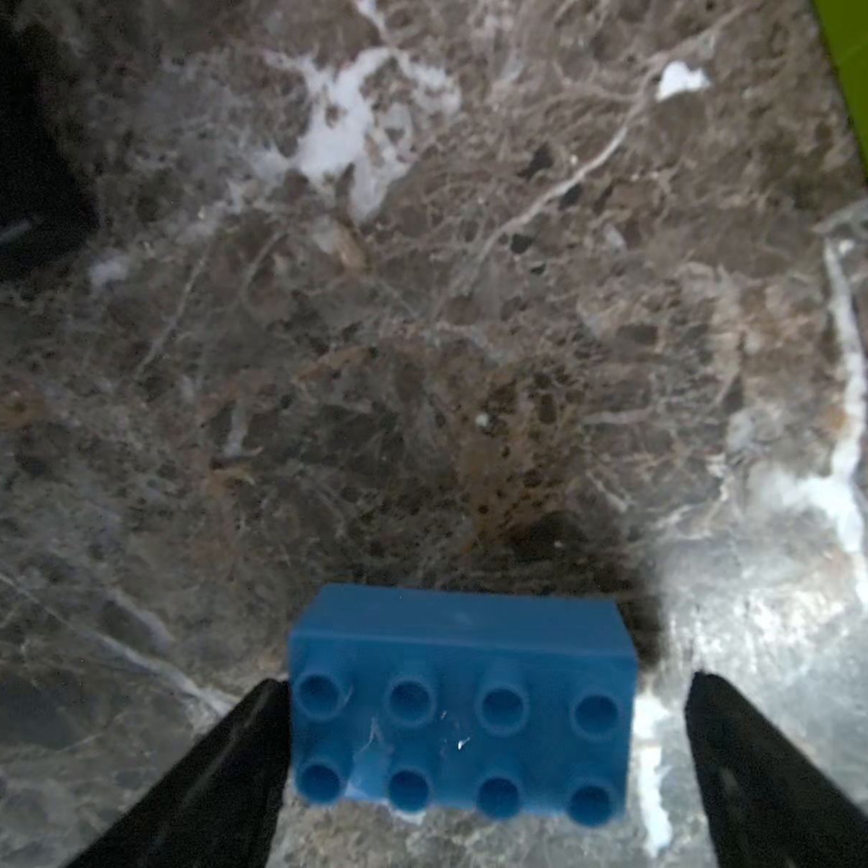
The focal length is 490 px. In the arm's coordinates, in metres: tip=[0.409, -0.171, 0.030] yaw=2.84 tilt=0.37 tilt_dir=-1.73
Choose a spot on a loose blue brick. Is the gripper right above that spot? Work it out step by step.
Loose blue brick: pixel (462, 707)
Where the gripper would land: (483, 696)
Error right in the image ≈ -0.003 m
Error up in the image ≈ 0.005 m (measured parallel to the ground, though from here the point appears below the landing spot)
Image right, in the arm's axes = (cos(yaw), sin(yaw)) = (cos(2.84), sin(2.84)) = (-0.955, 0.297)
Image up, in the arm's axes = (-sin(yaw), cos(yaw)) = (-0.297, -0.955)
Move = error right × image right + error up × image up = -0.003 × (-0.955, 0.297) + 0.005 × (-0.297, -0.955) = (0.001, -0.006) m
Goal = tip + move = (0.409, -0.171) + (0.001, -0.006) = (0.410, -0.177) m
Length of the move = √(0.001² + (-0.006)²) = 0.006 m
Lined up (within 0.02 m)? 0.006 < 0.02, so yes
